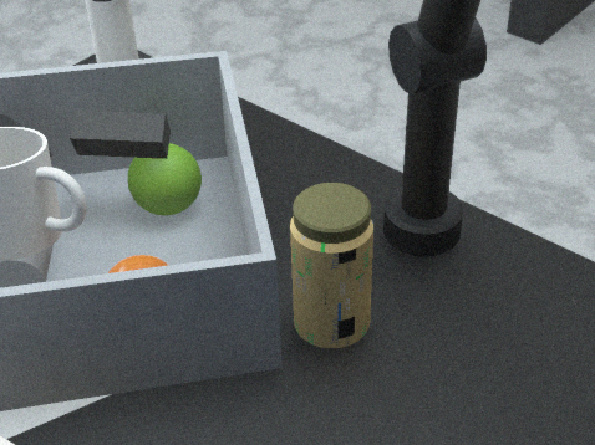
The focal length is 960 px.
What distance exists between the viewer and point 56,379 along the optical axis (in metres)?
0.744

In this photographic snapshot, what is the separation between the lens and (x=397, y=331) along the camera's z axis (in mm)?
810

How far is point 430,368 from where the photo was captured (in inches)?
30.60

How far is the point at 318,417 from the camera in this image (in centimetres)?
74.3

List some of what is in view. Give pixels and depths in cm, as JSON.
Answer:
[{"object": "mug", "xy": [5, 195], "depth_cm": 73.4}, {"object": "jar", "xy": [331, 264], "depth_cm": 72.8}, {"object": "block", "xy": [120, 134], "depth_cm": 86.2}]

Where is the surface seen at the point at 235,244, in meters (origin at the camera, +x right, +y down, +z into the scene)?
(-0.057, 0.020, 0.894)

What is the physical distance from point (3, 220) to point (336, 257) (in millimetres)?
254

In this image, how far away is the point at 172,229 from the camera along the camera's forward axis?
912 millimetres

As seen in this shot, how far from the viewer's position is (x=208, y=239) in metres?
0.900

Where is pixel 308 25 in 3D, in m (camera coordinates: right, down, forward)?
(0.029, -0.523, 2.586)

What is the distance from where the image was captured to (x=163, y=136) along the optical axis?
2.833 feet

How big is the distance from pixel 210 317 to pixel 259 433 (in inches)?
3.78

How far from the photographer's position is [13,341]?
71.1 centimetres
